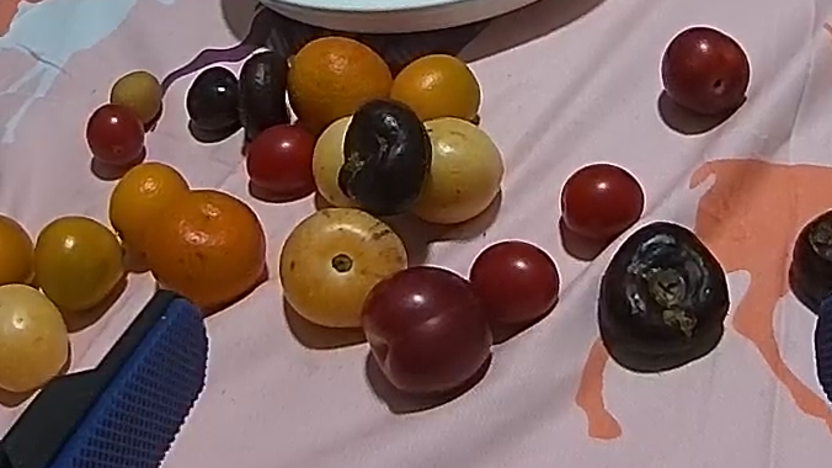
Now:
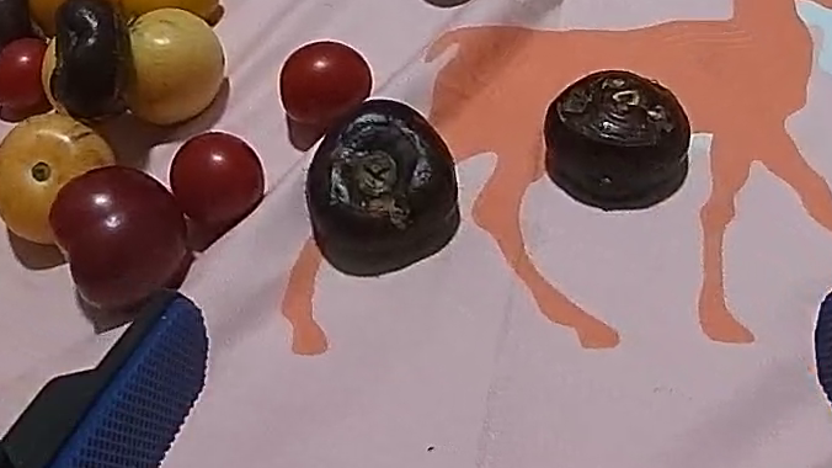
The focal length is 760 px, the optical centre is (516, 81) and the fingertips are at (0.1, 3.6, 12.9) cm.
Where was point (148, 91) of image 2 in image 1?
[440, 196]
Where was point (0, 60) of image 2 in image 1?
[256, 142]
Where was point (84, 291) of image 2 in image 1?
[397, 378]
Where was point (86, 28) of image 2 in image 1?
[395, 137]
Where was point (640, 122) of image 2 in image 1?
out of view
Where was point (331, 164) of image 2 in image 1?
[628, 277]
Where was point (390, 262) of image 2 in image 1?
[669, 362]
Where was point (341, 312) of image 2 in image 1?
[629, 403]
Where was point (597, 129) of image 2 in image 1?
out of view
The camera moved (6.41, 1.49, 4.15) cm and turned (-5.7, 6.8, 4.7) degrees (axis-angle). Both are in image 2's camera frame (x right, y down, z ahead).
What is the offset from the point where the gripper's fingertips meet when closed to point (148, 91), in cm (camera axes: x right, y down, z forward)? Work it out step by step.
In image 1: (440, 196)
Lens distortion: too large to triangulate
Depth ≈ 23.4 cm
Right of the camera ≈ -12.4 cm
Down from the camera ≈ 0.4 cm
Offset = (right, down, depth) - fingertips = (-12.4, 0.4, 23.4) - (0.1, 3.6, 12.9) = (-12.5, -3.2, 10.5) cm
Is that point where the fingertips would close? no
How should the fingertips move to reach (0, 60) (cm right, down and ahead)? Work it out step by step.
In image 1: (256, 142)
Lens distortion: too large to triangulate
Depth ≈ 25.3 cm
Right of the camera ≈ -20.6 cm
Down from the camera ≈ -0.8 cm
Offset = (right, down, depth) - fingertips = (-20.6, -0.8, 25.3) - (0.1, 3.6, 12.9) = (-20.7, -4.4, 12.4) cm
Is that point where the fingertips would close? no
